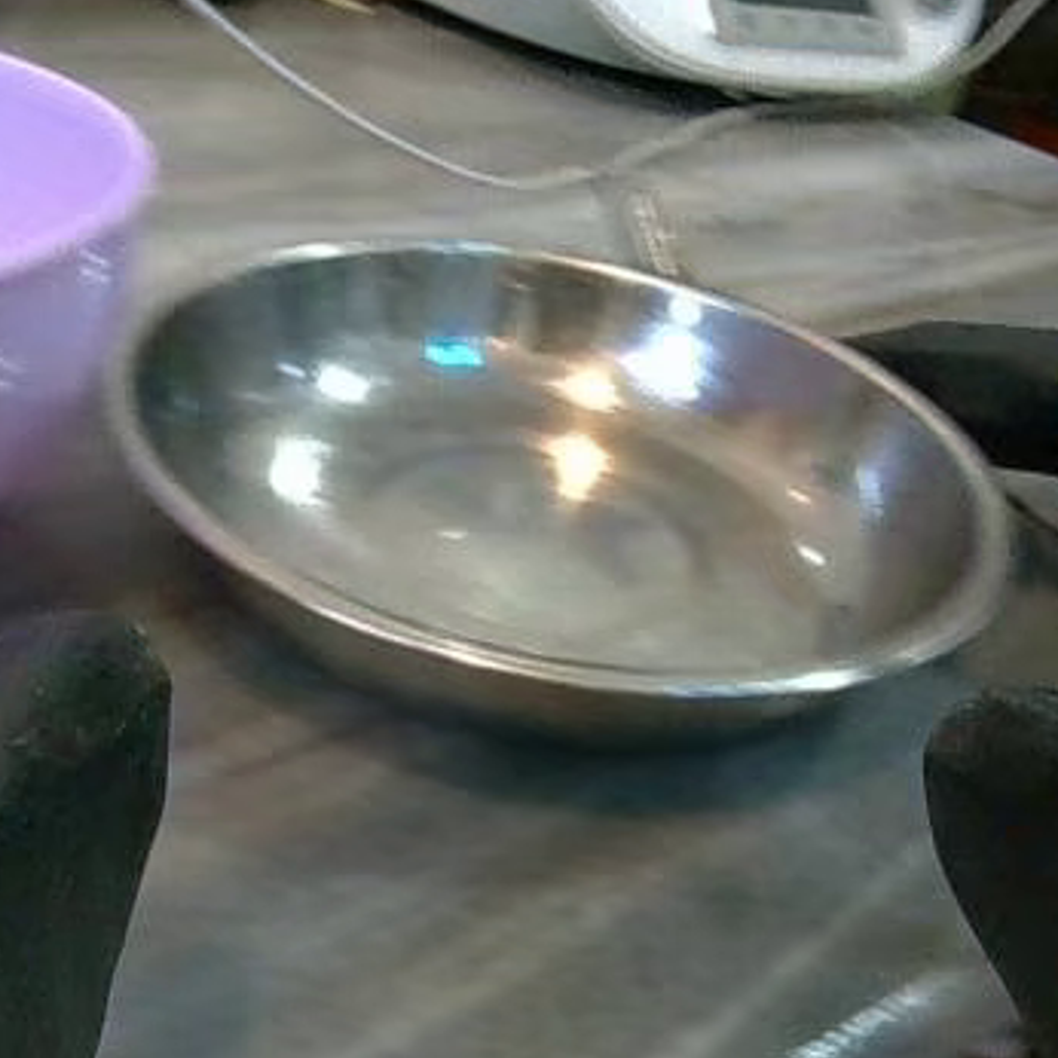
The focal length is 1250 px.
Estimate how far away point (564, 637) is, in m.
0.212
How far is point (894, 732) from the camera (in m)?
0.205
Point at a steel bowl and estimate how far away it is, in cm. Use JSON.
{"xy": [551, 493], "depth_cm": 24.6}
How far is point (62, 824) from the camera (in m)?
0.076
